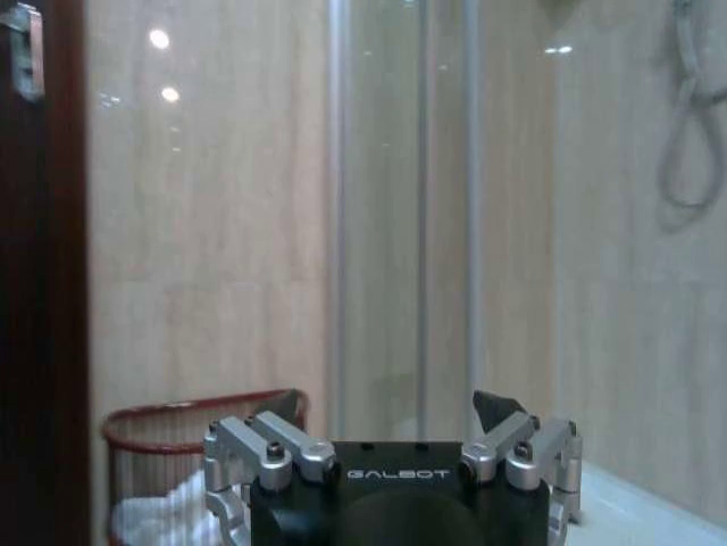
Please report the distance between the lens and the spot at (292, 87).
approximately 87.8 cm
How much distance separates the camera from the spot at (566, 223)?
approximately 117.6 cm
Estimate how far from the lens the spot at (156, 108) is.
approximately 76.7 cm
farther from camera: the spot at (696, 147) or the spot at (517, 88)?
the spot at (517, 88)
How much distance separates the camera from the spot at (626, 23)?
approximately 102.4 cm
